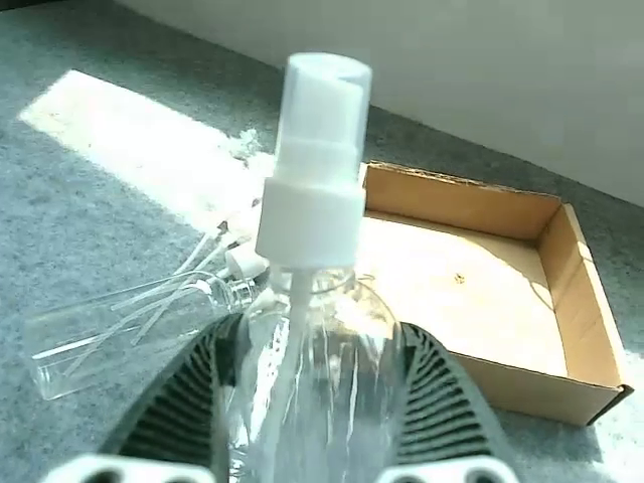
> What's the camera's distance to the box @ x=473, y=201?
Roughly 342 millimeters.
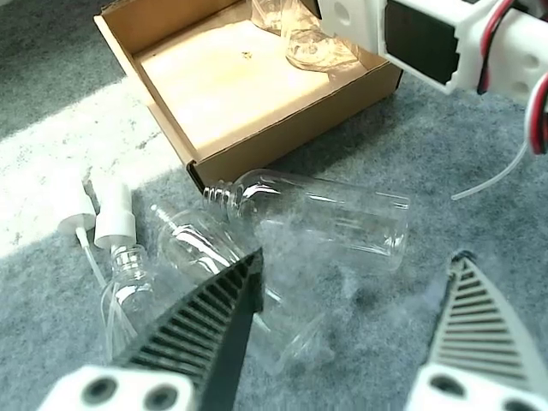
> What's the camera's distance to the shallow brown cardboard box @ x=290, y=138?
Roughly 234 millimeters.
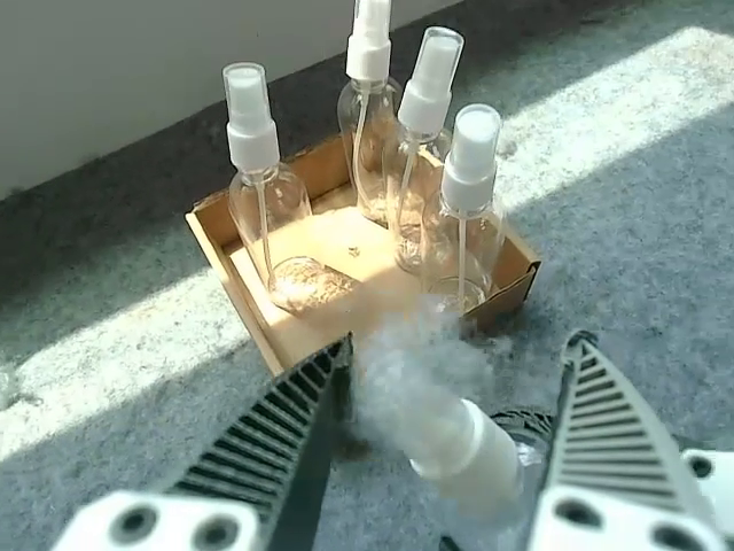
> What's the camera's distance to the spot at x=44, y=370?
Roughly 318 millimeters.
